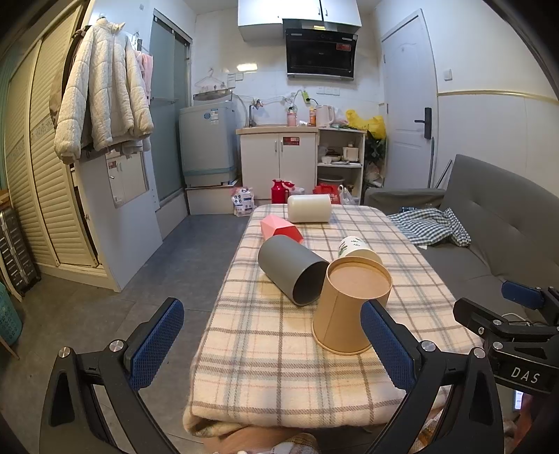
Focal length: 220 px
Operator: Guess how far pixel (383,274) is from the lens. I need it in cm. Round it.
Robot: about 22 centimeters
Operator: dist the grey cup @ (292,274) to the brown cup @ (351,307), in cm? Round it.
Robot: about 10 centimeters
Operator: Would you say the plaid-covered bench @ (280,367) or the grey cup @ (292,274) is farther from the camera?
Robot: the grey cup
Operator: What is the Euclidean distance between pixel (191,173) and the plaid-covered bench @ (280,367), in cm? Round it.
Robot: about 203 centimeters
